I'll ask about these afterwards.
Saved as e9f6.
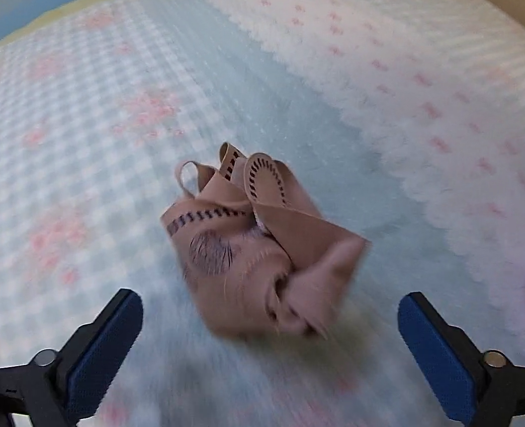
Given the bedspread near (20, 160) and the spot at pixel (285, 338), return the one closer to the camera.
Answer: spot at pixel (285, 338)
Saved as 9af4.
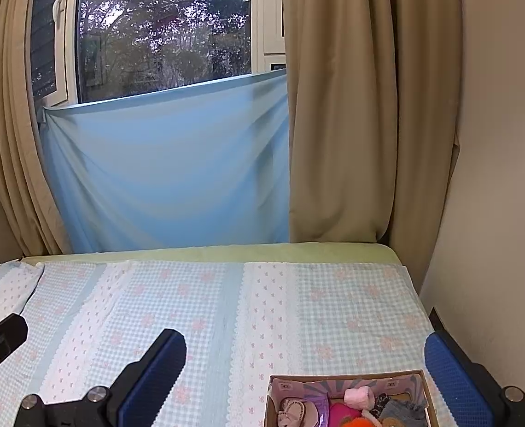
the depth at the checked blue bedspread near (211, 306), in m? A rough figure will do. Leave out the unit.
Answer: 0.79
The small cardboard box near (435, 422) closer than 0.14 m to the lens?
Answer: no
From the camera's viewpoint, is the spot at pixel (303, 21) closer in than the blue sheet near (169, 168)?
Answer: yes
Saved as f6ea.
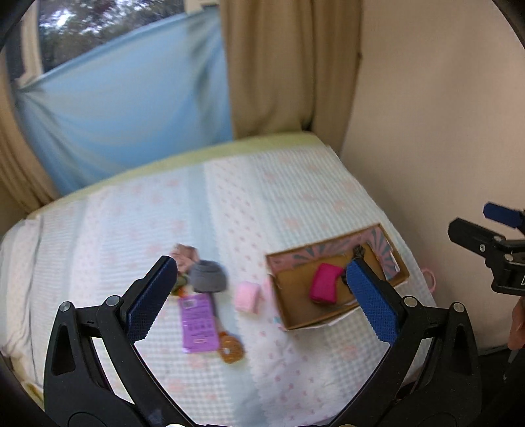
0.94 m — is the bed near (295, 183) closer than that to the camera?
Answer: yes
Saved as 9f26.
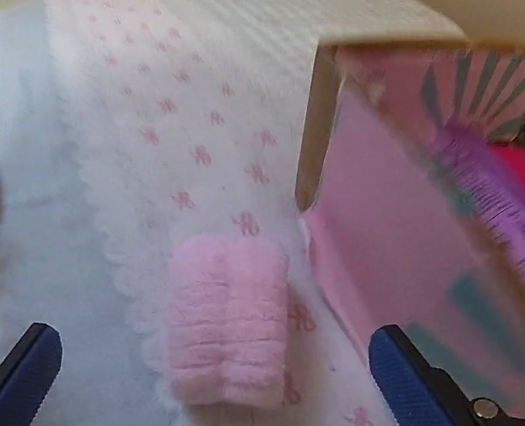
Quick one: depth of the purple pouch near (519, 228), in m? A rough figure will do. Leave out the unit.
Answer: 0.17
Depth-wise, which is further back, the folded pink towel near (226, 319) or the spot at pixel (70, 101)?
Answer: spot at pixel (70, 101)
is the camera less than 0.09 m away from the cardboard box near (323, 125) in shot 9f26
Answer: no
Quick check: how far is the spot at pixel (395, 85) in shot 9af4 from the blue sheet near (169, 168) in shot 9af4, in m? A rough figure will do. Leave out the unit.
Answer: 0.93
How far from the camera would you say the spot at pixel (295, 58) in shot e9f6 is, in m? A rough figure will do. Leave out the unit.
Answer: 0.21
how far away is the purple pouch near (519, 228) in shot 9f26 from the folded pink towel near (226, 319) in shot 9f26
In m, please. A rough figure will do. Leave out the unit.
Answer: 0.17
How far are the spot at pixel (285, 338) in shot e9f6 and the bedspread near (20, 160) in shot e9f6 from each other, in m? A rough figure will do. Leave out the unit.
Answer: 0.20
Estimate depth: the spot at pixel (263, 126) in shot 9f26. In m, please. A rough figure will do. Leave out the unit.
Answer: 0.26
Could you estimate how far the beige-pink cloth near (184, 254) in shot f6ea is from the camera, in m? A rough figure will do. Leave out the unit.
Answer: 0.49
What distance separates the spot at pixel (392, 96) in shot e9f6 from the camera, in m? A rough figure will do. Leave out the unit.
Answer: 0.19
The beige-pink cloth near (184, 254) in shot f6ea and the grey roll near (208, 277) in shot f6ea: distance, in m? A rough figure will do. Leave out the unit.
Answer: 0.10
